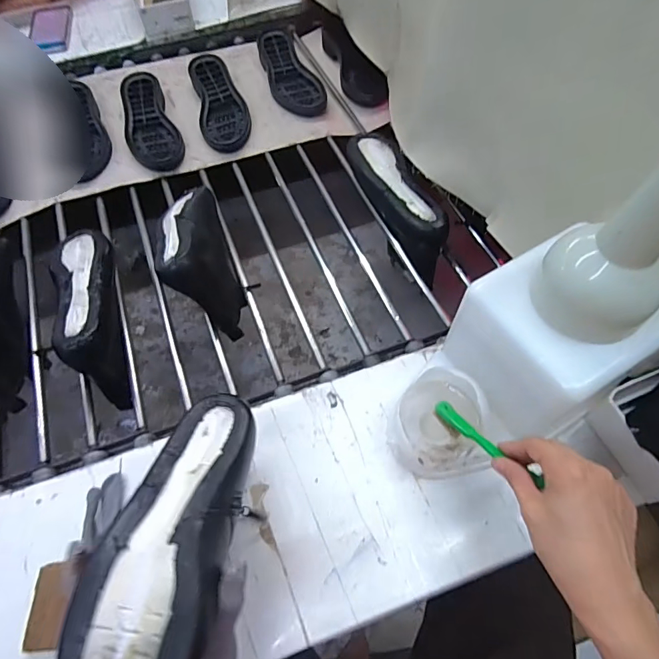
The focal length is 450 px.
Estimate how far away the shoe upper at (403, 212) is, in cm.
65.5
